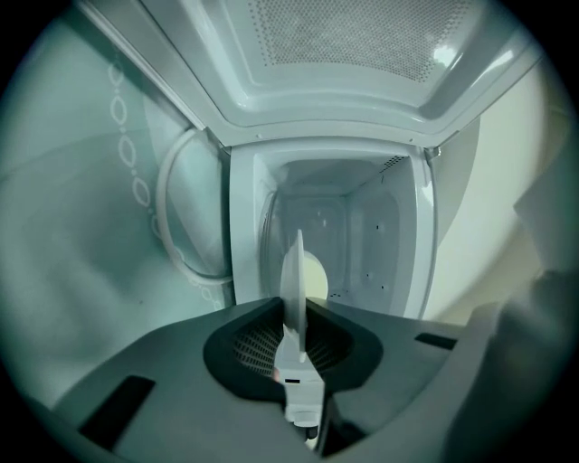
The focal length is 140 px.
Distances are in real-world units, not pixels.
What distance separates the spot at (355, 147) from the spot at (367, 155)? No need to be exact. 22 millimeters.
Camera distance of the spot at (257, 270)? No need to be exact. 144 millimeters.
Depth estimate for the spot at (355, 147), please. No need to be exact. 124 millimeters.
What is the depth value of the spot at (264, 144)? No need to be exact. 129 millimeters.
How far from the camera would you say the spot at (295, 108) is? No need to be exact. 87 millimeters.
